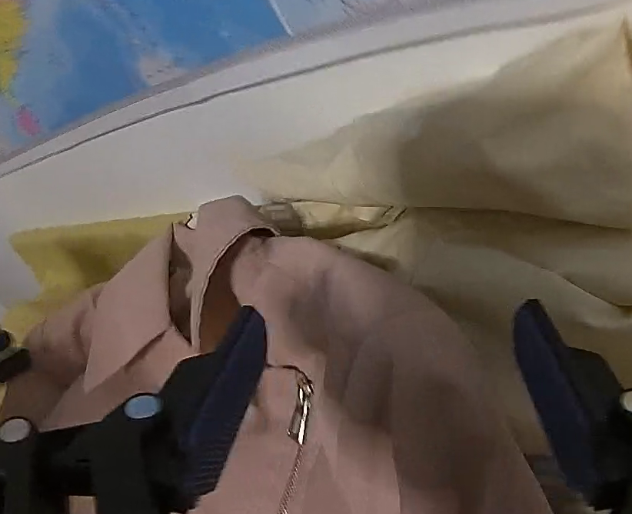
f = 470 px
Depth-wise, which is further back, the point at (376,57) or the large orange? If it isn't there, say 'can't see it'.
can't see it

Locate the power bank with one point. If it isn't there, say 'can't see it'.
can't see it

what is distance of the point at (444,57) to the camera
188 mm

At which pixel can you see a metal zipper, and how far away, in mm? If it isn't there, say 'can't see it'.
(301,410), 252 mm

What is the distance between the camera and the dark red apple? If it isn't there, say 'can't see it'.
can't see it

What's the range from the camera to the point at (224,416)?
88 mm

